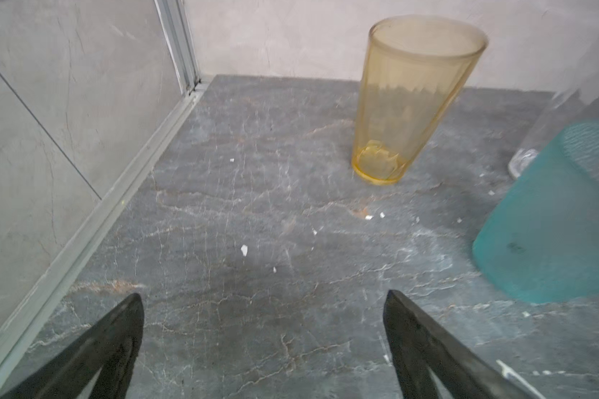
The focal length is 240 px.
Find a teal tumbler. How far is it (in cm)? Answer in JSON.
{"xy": [541, 245], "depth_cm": 15.9}
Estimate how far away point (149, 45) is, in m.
0.401
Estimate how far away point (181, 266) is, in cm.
22.4
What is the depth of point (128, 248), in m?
0.240
